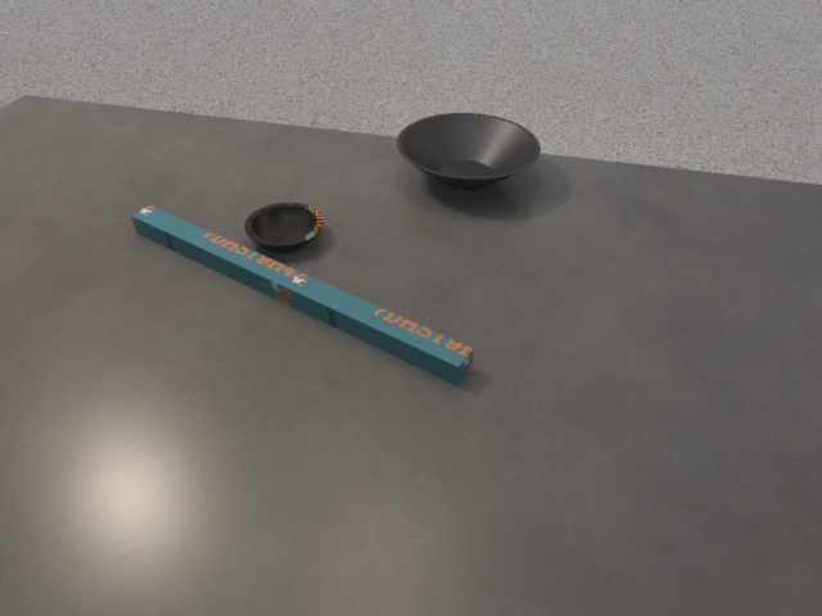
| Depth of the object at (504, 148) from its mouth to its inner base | 1.0 inches |
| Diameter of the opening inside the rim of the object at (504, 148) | 3.8 inches |
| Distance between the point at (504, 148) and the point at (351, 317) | 8.6 inches |
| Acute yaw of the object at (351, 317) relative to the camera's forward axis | 57 degrees |
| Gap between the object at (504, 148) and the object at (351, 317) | 4.7 inches |
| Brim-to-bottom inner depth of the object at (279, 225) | 0.3 inches |
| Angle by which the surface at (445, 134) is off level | 41 degrees |
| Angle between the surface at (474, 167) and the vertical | 89 degrees |
